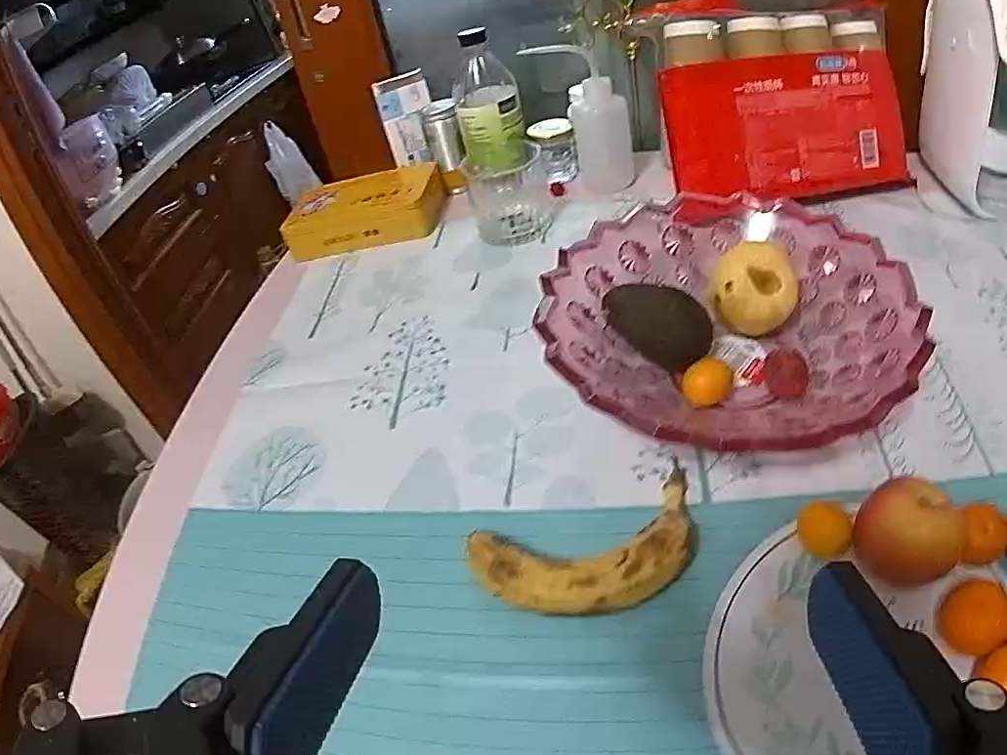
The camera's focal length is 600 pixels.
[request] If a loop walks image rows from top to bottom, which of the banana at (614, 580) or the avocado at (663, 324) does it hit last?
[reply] The banana.
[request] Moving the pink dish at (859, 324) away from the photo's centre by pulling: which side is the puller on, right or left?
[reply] Right.
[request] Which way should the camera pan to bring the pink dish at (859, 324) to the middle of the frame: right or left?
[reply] Right.
